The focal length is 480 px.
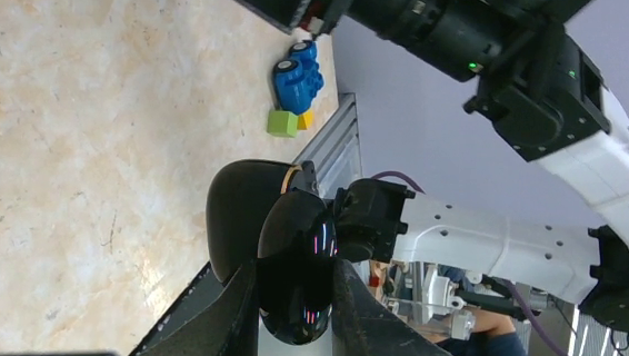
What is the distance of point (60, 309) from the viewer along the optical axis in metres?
0.299

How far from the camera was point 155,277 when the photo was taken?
0.384 metres

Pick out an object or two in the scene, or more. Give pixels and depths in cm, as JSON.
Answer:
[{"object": "glossy black charging case", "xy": [297, 266], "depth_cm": 13.0}]

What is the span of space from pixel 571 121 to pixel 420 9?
13.1 centimetres

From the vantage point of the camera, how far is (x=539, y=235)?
481 millimetres

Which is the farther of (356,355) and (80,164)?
(80,164)

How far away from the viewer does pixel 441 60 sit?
336mm

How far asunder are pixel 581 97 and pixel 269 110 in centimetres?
31.9

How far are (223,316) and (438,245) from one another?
16.60 inches

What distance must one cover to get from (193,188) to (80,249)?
129 mm

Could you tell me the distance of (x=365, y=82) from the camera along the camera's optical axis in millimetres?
803

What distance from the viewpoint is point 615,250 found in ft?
1.511

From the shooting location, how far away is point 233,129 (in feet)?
1.590

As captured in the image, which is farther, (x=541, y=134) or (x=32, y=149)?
(x=541, y=134)

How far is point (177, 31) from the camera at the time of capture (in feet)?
1.291

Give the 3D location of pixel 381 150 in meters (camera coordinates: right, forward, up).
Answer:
(0.118, 0.862, 0.047)

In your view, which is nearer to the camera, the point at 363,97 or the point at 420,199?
the point at 420,199

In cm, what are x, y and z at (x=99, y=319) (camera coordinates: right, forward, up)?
(-15.4, 33.0, -10.1)
